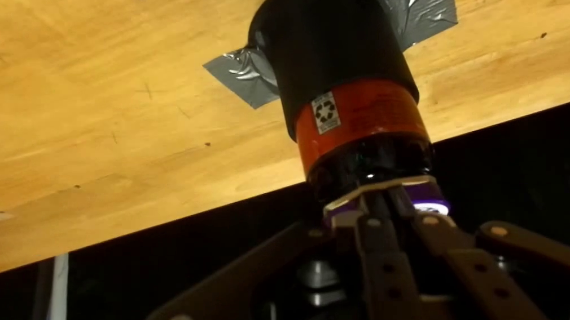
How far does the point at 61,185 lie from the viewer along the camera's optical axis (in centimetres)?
39.1

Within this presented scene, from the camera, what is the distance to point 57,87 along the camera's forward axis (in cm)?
27.2

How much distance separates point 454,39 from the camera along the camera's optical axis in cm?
30.2

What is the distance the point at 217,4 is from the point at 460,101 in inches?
10.31

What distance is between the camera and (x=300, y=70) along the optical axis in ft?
0.729

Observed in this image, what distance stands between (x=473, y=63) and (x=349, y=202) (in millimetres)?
243

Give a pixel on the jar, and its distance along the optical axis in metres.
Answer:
(362,112), 0.200 metres

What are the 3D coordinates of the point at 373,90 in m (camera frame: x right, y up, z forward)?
(0.045, 0.035, 0.206)

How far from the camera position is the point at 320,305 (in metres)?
0.126

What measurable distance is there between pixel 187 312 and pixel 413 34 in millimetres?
259

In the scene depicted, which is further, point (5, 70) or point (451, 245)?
point (5, 70)

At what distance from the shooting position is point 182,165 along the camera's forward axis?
401mm

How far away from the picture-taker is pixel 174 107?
315 millimetres

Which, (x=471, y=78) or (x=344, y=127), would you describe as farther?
(x=471, y=78)

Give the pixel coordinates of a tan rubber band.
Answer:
(343, 200)

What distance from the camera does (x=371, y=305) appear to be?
8.0 cm

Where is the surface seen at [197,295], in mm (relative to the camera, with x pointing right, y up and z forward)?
(-19, -30, 95)

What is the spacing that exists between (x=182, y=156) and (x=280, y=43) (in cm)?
18.7
